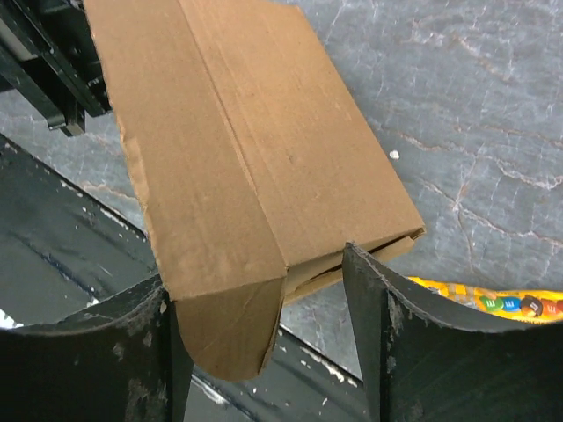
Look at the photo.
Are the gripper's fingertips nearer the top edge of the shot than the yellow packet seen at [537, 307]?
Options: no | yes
yes

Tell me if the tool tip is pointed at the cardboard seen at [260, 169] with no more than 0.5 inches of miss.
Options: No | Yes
No

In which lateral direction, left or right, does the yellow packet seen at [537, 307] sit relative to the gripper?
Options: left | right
right

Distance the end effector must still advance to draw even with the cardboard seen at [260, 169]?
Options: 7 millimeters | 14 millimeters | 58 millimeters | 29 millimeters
29 millimeters

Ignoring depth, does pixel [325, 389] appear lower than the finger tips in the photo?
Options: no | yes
yes

